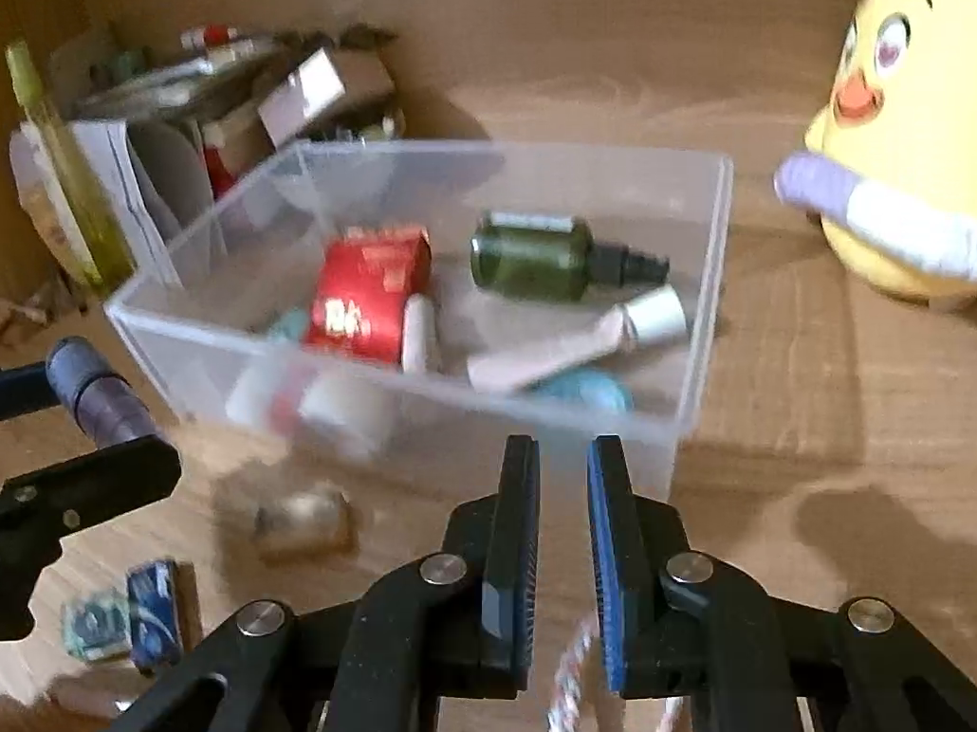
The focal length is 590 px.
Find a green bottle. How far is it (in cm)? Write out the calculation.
Pixel: (533, 256)
Edges: (470, 254), (668, 268)
Apparent size = √((668 − 470)² + (268 − 254)²) = 198 px
True size ≈ 9.7 cm
Depth = focal length × true size / apparent size = 590 × 9.7 / 198 = 28.9 cm
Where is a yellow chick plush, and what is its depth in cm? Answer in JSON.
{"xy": [946, 156], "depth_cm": 19.8}
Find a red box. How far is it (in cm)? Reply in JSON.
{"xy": [367, 294], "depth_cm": 29.1}
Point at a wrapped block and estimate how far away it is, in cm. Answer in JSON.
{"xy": [305, 521], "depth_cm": 20.3}
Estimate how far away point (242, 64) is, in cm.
32.8
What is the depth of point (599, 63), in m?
0.36
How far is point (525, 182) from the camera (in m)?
0.29
